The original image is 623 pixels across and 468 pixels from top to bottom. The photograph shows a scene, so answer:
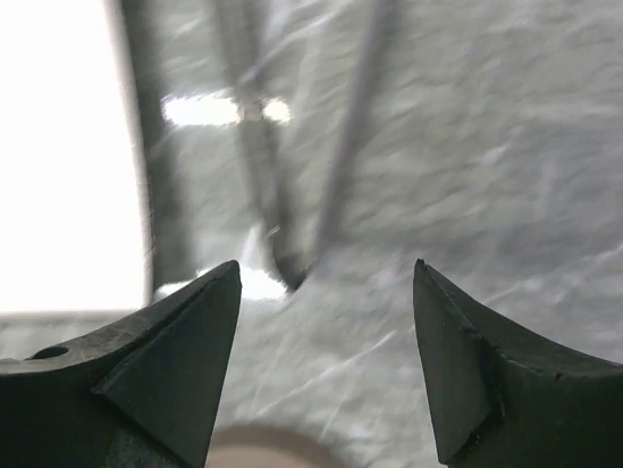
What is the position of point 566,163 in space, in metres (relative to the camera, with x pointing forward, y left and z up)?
(0.197, -0.118, 0.033)

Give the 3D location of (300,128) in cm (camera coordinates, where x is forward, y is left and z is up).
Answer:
(21.0, 0.5, 5.0)

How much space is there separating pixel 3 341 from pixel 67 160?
0.380ft

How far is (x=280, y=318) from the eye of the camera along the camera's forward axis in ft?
0.760

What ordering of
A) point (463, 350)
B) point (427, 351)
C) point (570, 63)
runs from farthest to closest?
point (570, 63)
point (427, 351)
point (463, 350)

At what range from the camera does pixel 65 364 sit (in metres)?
0.071

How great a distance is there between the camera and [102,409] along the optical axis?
7.0cm

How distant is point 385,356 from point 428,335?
11.4 centimetres

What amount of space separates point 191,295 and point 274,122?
0.393 feet

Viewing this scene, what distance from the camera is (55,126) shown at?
212mm

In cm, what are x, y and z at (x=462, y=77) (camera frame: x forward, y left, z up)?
(19.5, -6.8, 7.1)

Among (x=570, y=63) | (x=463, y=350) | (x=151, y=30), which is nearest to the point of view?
(x=463, y=350)

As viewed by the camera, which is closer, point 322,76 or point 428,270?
point 428,270

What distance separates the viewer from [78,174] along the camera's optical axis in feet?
0.704

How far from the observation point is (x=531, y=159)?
19.9 centimetres

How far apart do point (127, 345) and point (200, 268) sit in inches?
5.92

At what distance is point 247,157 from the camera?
8.52 inches

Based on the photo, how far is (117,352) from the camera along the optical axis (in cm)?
7.9

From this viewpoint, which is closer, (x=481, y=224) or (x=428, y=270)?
(x=428, y=270)

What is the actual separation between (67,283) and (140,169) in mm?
69

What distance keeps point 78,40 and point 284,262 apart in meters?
0.137

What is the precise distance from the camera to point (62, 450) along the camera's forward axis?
0.064 metres
